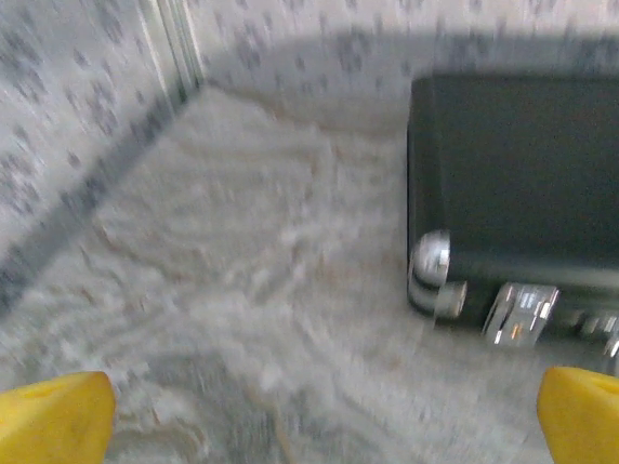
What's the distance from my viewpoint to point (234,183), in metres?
~0.354 metres.

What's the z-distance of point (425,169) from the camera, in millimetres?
~245 millimetres.

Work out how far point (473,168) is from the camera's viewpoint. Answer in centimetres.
~23.9 centimetres.

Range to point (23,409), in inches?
~2.9 inches.

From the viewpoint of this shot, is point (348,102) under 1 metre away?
Yes.

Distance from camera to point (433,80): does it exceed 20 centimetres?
Yes.

